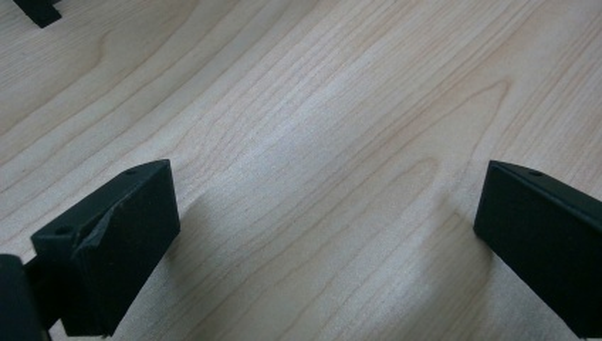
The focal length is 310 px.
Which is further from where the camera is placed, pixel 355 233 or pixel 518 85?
pixel 518 85

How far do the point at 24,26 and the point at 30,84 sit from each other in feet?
0.122

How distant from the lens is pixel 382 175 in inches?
4.47

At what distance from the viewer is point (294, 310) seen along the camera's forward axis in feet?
0.308

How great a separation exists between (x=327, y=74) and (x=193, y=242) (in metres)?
0.087

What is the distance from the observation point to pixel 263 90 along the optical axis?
13.0cm

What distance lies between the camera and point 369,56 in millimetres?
139

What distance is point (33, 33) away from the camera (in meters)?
0.142

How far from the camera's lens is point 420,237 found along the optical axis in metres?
0.104

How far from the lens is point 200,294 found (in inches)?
3.76

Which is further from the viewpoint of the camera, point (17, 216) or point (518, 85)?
point (518, 85)

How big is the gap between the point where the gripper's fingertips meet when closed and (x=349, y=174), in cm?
0.8

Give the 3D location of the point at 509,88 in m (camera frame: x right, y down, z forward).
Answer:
(0.090, -0.036, 0.132)

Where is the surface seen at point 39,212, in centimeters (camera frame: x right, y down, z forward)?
(-9.1, 1.4, 10.6)

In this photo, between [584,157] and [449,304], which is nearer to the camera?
[449,304]

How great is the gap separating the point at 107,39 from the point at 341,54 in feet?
0.355

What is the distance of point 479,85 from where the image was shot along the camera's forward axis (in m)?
0.133

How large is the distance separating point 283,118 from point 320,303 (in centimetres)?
6.9

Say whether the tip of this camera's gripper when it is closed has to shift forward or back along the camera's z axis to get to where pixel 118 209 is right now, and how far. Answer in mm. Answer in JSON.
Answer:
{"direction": "back", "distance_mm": 47}

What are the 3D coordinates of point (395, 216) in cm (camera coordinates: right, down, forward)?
(3.3, 1.6, 10.7)

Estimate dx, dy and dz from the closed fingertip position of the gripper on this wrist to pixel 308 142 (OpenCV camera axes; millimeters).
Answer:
(-7, -13, 8)

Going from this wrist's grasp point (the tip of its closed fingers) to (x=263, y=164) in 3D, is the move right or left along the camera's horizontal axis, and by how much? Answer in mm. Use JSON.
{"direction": "left", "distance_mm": 24}

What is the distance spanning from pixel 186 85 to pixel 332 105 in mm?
62

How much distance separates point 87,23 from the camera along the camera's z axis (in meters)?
0.145

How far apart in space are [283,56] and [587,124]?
0.130 metres
